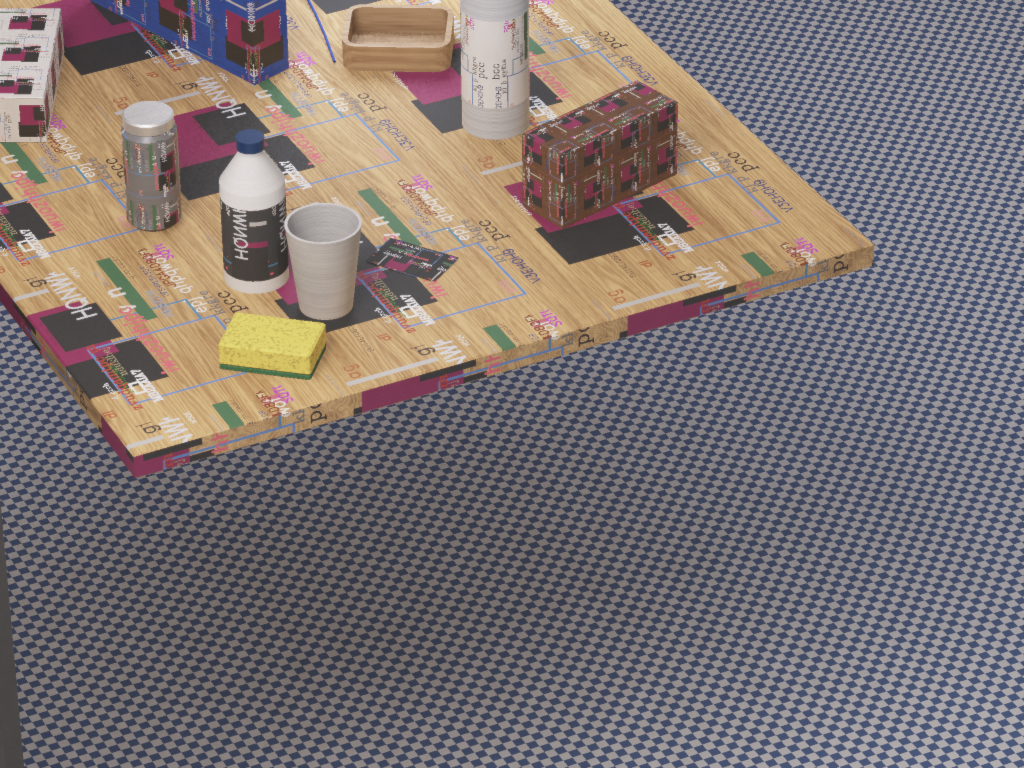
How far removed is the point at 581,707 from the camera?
5414 mm

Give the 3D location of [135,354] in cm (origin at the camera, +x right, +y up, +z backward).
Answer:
(-39.0, 3.1, -459.5)

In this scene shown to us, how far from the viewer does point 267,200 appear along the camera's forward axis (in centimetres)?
463.1

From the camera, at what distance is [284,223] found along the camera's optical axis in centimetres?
461.3

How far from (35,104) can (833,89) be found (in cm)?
200.6

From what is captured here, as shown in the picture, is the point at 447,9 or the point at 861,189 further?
the point at 861,189

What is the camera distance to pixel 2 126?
194.53 inches

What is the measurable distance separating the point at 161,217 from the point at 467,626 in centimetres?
96.6

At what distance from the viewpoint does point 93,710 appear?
541.7 cm

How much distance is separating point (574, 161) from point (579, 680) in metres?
0.93

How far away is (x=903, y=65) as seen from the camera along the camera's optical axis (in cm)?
671.0

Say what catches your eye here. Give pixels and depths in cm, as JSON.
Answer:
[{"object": "jar", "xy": [151, 166], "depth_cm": 474.1}, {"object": "box", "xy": [599, 154], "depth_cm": 478.0}]

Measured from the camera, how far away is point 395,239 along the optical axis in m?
4.78

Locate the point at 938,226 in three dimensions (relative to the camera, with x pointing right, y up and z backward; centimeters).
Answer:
(60.8, 22.5, -632.8)

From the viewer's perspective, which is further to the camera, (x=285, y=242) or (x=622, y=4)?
(x=622, y=4)

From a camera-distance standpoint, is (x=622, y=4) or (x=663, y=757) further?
(x=622, y=4)

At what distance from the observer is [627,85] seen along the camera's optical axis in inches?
191.44

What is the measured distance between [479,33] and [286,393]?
560mm
